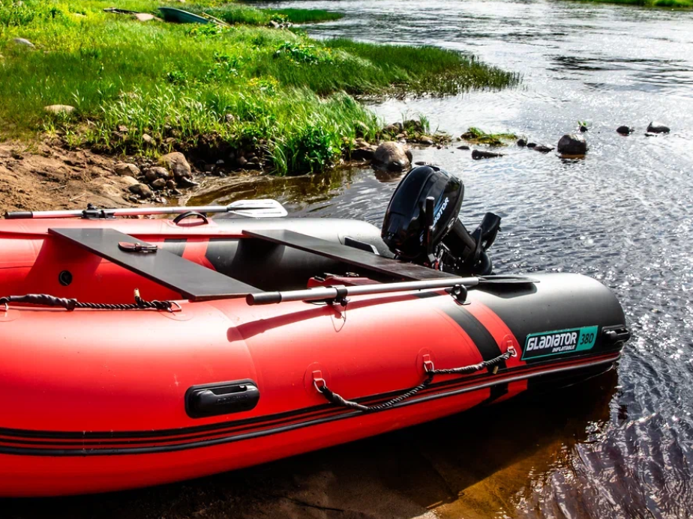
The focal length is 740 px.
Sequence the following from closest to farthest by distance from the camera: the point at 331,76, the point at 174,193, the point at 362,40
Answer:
the point at 174,193
the point at 331,76
the point at 362,40

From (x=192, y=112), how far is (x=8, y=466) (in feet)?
19.8

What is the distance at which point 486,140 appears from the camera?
993 cm

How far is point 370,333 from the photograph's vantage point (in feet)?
10.6

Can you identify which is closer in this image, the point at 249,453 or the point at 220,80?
the point at 249,453

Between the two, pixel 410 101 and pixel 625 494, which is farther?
pixel 410 101

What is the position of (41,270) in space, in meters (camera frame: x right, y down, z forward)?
(-1.53, 0.06, 3.74)

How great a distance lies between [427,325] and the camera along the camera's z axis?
342 cm

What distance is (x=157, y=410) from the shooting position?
267 cm

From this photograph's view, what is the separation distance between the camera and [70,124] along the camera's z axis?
7.50 metres

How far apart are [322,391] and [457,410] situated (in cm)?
89

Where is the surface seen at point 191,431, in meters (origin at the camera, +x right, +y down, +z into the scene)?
(-0.57, 0.64, 2.74)

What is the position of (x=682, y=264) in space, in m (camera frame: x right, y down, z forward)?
(2.66, 0.04, 5.85)

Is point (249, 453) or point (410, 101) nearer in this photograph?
point (249, 453)

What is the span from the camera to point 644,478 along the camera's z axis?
3.45 meters

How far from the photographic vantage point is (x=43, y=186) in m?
6.42

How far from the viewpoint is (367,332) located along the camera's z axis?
3239 millimetres

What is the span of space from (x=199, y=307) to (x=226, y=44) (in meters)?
11.3

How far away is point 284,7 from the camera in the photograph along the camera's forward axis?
31.3m

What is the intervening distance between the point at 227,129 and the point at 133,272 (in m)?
4.71

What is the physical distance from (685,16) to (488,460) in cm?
2850

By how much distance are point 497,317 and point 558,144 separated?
6594mm

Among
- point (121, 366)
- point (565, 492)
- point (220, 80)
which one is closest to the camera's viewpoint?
point (121, 366)
